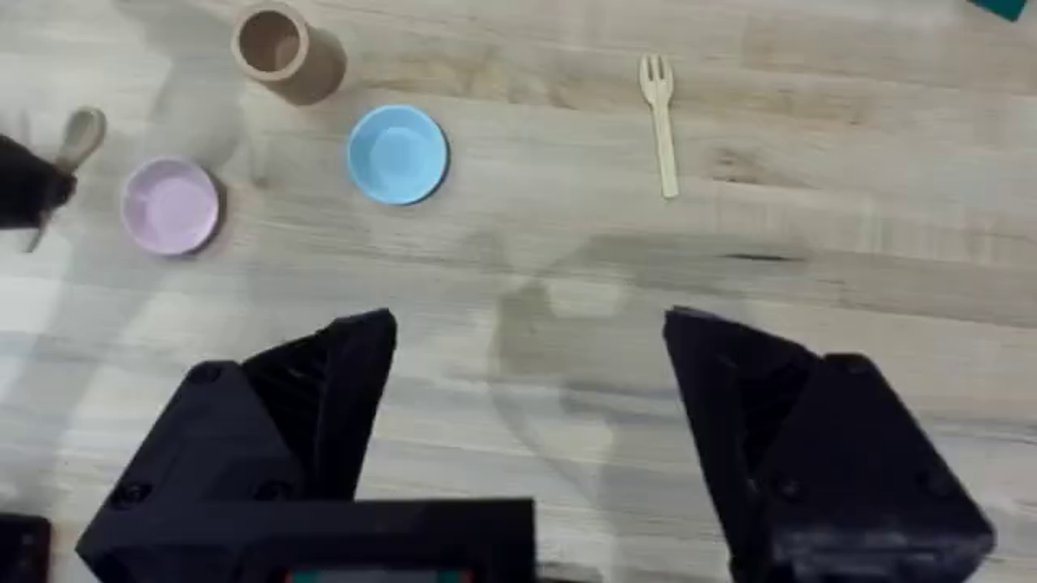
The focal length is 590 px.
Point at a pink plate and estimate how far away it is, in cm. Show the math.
Position in the image: (170, 201)
Edges: (170, 157), (170, 255)
Size in the image = 255 - 157 = 98 px
Real size ≈ 7.7 cm
Distance from the camera = focal length × real size / size in the image = 590 × 7.7 / 98 = 46.4 cm
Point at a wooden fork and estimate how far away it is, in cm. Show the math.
Position in the image: (657, 72)
Edges: (655, 55), (661, 184)
Size in the image = √((661 - 655)² + (184 - 55)²) = 129 px
Real size ≈ 10.4 cm
Distance from the camera = focal length × real size / size in the image = 590 × 10.4 / 129 = 47.6 cm
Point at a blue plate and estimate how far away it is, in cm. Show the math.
Position in the image: (397, 156)
Edges: (361, 119), (432, 190)
Size in the image = √((432 - 361)² + (190 - 119)²) = 100 px
Real size ≈ 8.0 cm
Distance from the camera = focal length × real size / size in the image = 590 × 8.0 / 100 = 47.2 cm
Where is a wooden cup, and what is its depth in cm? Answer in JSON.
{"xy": [289, 55], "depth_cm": 46.3}
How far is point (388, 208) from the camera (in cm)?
48.3
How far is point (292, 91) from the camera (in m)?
0.45
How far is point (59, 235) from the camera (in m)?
0.48
